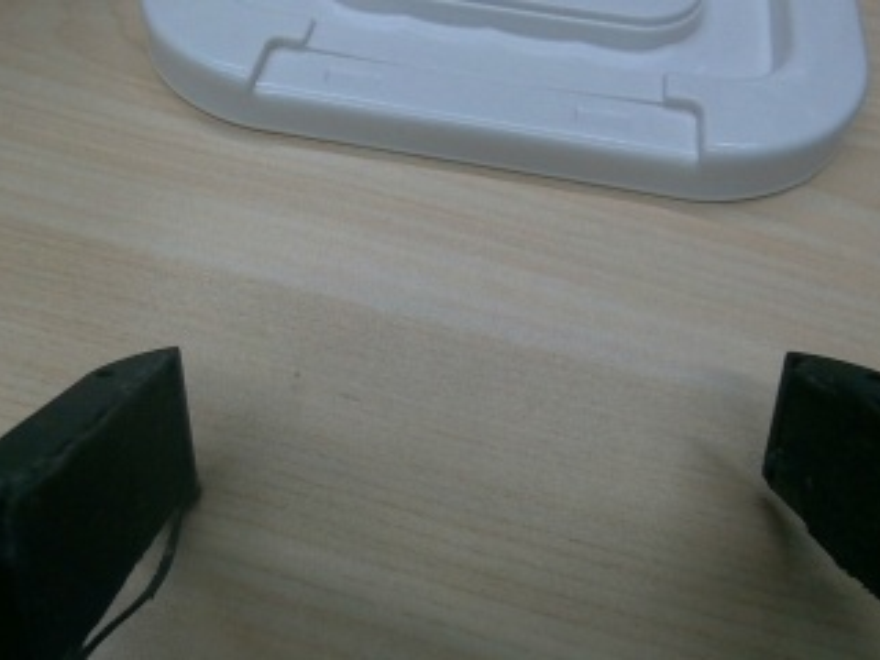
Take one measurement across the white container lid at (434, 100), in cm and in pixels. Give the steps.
True size ≈ 14.6 cm
Endpoints: (188, 100), (862, 100)
Size in pixels = 862 - 188 = 674 px
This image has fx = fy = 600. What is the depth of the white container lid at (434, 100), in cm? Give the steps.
Distance = focal length × true size / size in pixels = 600 × 14.6 / 674 = 13.0 cm
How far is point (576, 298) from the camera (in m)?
0.115
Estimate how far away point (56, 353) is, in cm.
10.7
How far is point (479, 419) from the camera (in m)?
0.103
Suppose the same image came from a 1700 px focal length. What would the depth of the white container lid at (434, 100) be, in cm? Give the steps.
Distance = focal length × true size / size in pixels = 1700 × 14.6 / 674 = 36.8 cm
